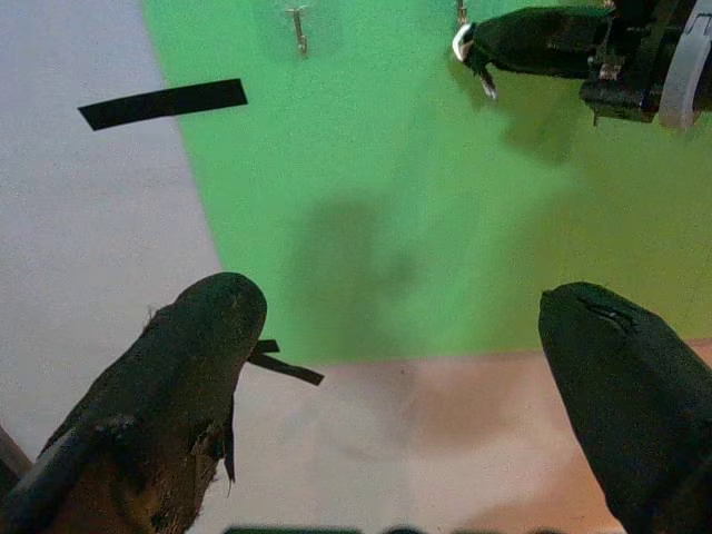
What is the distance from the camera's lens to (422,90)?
0.290 m

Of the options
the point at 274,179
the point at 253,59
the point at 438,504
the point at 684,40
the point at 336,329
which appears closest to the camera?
the point at 684,40

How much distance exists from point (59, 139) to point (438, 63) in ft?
0.851

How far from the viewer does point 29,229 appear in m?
0.350

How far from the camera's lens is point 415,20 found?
0.268 metres

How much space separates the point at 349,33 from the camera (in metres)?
0.272

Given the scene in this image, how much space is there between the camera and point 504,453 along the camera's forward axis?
510 millimetres

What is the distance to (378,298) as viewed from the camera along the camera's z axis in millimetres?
387

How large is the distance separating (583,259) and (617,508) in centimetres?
32.8

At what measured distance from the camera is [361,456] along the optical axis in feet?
1.689

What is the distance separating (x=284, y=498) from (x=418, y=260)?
38.0 centimetres

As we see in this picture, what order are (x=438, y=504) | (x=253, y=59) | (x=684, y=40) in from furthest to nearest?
(x=438, y=504), (x=253, y=59), (x=684, y=40)

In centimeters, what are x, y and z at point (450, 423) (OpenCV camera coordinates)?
(9.5, 16.5, 48.0)

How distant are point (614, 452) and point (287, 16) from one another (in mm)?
276

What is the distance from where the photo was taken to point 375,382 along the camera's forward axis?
446mm

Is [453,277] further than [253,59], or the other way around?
[453,277]

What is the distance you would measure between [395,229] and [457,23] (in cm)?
14.5

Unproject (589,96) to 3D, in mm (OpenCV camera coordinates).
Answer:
(104, -78, 206)

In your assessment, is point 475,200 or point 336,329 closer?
point 475,200

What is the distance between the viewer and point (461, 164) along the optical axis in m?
0.319

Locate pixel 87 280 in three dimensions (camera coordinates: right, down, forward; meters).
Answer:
(-0.228, 0.011, 0.379)

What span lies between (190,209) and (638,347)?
32.4cm

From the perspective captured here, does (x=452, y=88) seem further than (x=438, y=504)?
No
